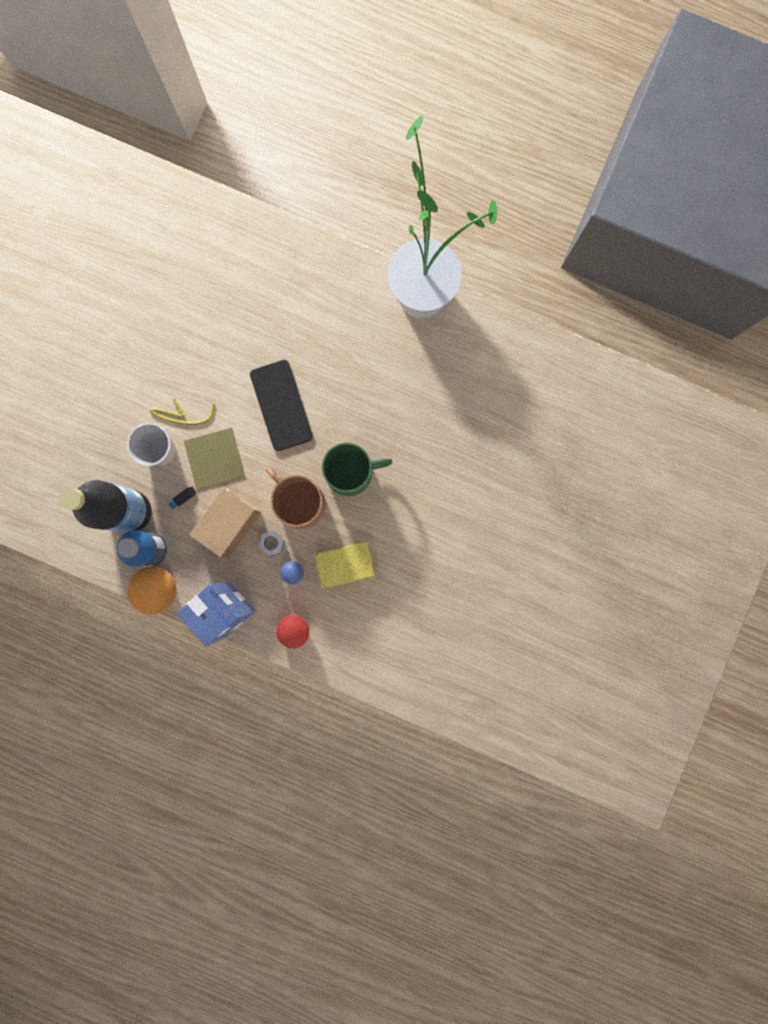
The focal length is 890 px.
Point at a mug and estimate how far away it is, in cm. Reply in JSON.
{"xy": [349, 468], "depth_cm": 156.7}
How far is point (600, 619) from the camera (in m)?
1.56
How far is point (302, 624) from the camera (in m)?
1.51
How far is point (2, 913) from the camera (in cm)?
245.0
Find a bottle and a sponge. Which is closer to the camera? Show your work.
Bottle: pixel (107, 506), depth ≈ 135.4 cm
Sponge: pixel (344, 565), depth ≈ 152.9 cm
Depths: 135.4 < 152.9
Answer: bottle
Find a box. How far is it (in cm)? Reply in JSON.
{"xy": [216, 612], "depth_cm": 136.7}
